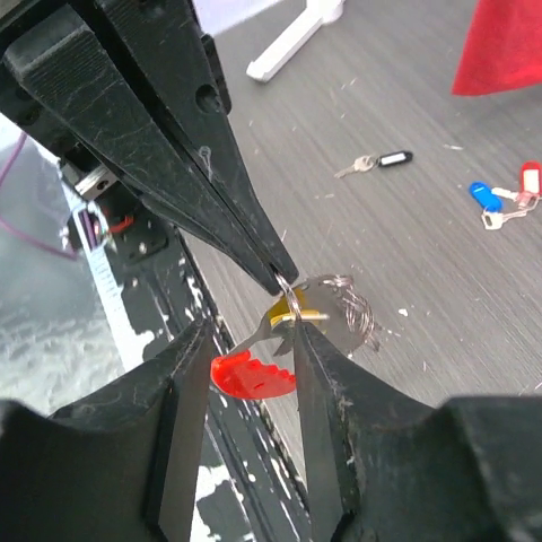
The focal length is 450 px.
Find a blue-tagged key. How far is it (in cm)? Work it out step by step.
Location: (491, 203)
Opposite edges: (475, 183), (497, 211)
Apparent span = sqrt((497 - 475)^2 + (211 - 183)^2) = 36 px
Real span ≈ 4.5 cm
Depth = focal length * real span / apparent span = 450 * 4.5 / 36 = 56.2 cm
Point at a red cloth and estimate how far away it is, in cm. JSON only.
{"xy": [524, 42], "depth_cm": 40.6}
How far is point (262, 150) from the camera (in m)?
0.645
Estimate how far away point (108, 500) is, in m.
0.057
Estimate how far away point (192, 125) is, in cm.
14.1
